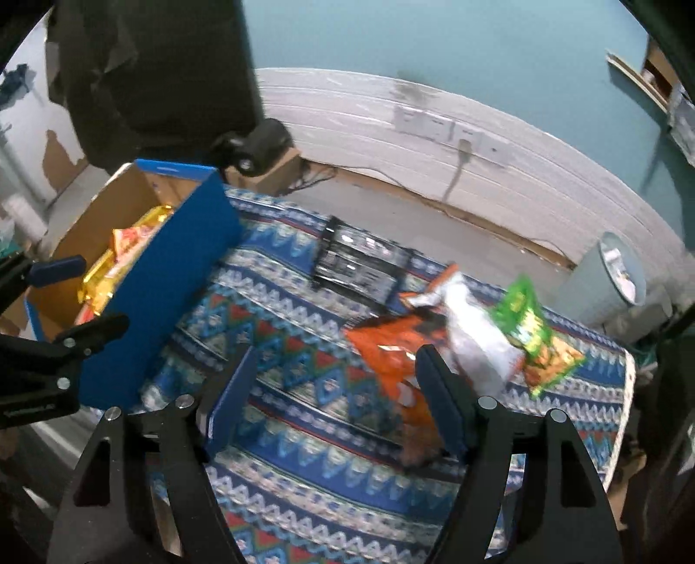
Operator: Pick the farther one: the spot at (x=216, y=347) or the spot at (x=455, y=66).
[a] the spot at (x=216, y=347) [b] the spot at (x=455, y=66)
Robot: b
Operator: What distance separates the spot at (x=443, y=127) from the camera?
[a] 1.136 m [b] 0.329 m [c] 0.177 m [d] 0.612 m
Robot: d
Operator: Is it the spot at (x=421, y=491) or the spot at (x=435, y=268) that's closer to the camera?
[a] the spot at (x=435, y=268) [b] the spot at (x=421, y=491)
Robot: b
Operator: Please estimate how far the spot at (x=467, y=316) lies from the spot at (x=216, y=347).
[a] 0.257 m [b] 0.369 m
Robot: a
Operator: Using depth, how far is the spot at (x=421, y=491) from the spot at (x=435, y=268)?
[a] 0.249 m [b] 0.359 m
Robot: a
